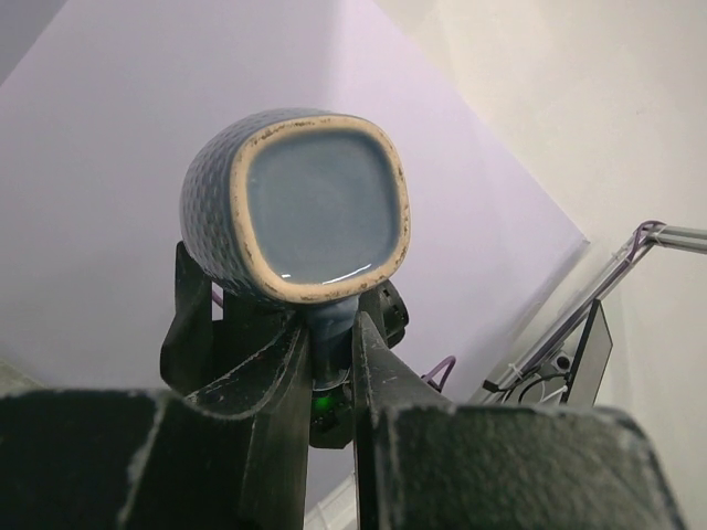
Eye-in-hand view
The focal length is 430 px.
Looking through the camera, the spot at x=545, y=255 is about 920 mm away.
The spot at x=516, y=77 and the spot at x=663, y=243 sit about 425 mm from each other.
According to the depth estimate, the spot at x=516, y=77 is 859 mm from the camera.
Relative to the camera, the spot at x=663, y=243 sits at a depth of 803 mm.
